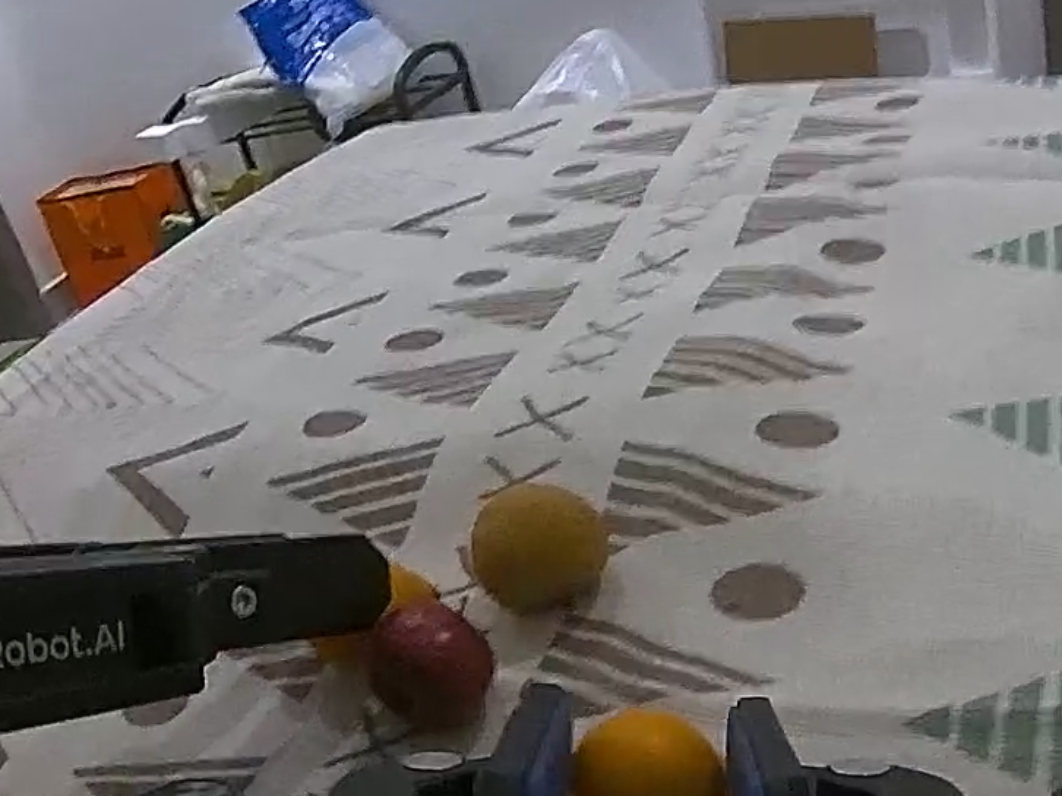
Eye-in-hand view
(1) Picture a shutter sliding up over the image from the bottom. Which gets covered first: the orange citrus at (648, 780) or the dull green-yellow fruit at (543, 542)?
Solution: the orange citrus
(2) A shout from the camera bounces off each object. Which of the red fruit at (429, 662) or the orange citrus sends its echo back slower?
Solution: the red fruit
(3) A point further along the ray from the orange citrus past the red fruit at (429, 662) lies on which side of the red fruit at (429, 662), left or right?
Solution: left
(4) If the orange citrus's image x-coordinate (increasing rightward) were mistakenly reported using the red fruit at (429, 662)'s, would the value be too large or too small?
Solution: too small
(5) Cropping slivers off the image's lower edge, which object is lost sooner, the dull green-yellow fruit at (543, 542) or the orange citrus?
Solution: the orange citrus
